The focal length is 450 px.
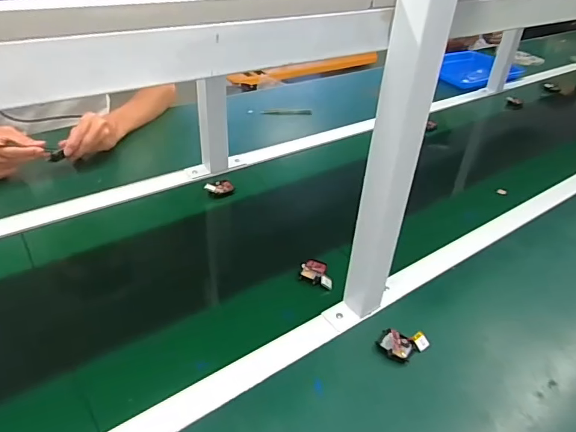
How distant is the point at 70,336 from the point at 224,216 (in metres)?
0.656

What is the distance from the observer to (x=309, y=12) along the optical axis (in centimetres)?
35.9

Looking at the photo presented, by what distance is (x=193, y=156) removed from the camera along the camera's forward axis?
969 mm

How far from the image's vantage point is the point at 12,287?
1.226 metres

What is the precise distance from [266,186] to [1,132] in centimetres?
46.0

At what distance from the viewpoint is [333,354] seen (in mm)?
558

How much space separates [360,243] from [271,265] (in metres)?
0.418

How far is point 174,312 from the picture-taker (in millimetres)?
1312

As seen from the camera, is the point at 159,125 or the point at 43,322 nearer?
the point at 159,125

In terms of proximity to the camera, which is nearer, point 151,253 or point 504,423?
point 504,423

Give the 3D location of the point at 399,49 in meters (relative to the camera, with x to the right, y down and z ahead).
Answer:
(0.107, -0.159, 0.420)

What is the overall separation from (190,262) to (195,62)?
0.993 metres

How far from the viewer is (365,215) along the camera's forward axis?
538 millimetres

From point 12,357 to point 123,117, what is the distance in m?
0.741

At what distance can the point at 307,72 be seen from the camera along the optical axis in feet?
8.739

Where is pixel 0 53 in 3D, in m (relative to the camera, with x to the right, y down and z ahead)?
(-0.159, -0.091, 0.262)

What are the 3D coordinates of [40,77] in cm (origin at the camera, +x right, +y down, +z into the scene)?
(-14.8, -8.3, 28.1)

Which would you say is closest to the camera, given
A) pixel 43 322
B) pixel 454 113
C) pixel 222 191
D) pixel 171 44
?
pixel 171 44

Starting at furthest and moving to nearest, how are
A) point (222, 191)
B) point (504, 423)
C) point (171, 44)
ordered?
point (222, 191) > point (504, 423) > point (171, 44)

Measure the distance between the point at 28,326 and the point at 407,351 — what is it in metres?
1.080

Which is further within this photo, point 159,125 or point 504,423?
point 159,125

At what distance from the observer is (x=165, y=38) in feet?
1.013

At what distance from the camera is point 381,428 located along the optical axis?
50.0 cm
